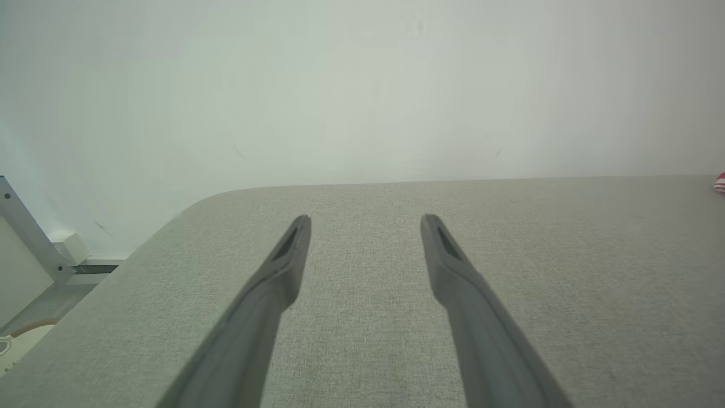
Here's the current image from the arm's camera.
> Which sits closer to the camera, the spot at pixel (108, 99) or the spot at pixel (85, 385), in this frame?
spot at pixel (85, 385)
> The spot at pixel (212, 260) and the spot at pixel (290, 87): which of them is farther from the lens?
spot at pixel (290, 87)
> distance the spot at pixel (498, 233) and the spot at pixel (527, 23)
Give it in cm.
44.8
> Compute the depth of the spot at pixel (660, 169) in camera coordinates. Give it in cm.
61.5
